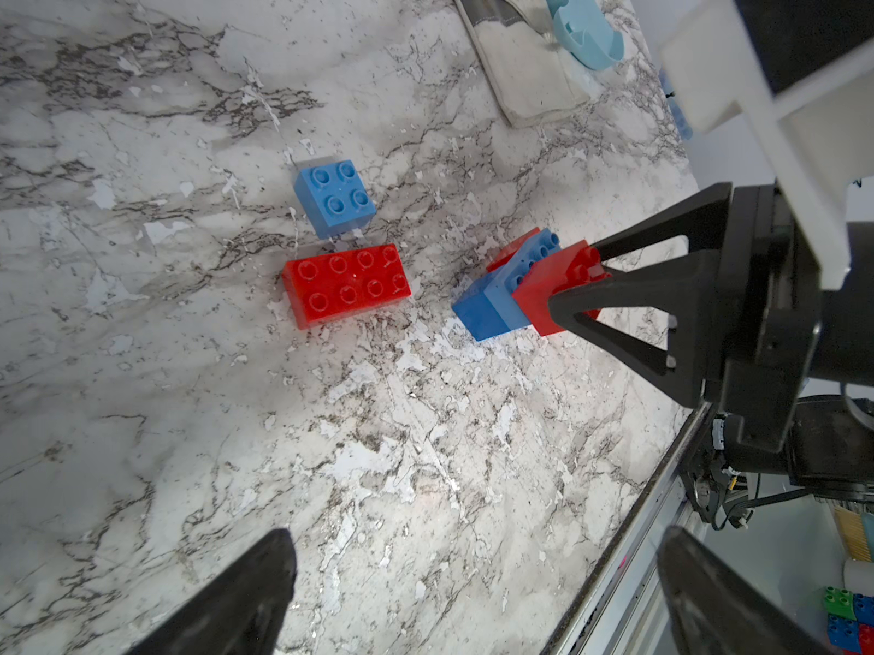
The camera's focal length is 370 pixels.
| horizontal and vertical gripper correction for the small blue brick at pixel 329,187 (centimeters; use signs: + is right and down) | (-8, -6) |
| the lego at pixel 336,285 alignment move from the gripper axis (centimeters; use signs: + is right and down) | (-7, -2) |
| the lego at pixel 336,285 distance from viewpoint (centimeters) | 20 |
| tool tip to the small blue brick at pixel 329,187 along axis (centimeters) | 16 |
